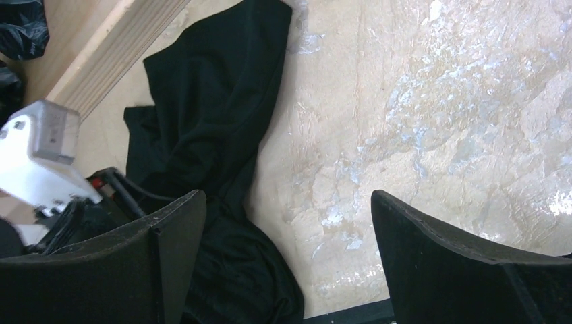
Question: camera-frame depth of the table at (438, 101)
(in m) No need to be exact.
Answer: Close to 0.24 meters.

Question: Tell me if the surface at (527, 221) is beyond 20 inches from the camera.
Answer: Nope.

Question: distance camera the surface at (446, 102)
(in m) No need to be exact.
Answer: 0.23 meters from the camera.

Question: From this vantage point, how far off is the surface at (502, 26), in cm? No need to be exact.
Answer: Maybe 21 centimeters.

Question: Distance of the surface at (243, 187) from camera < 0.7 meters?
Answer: Yep.

